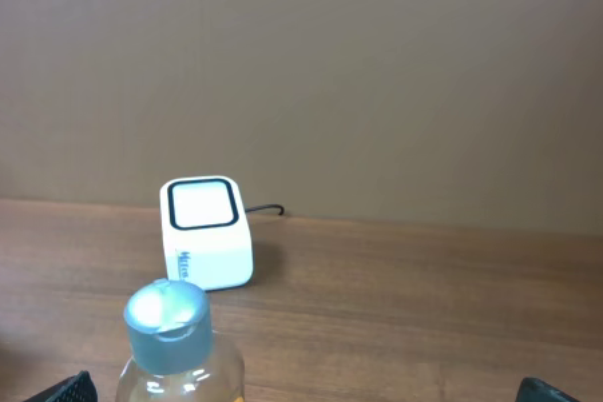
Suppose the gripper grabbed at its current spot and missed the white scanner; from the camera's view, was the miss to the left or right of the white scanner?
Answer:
right
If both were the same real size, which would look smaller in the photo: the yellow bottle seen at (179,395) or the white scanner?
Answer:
the white scanner
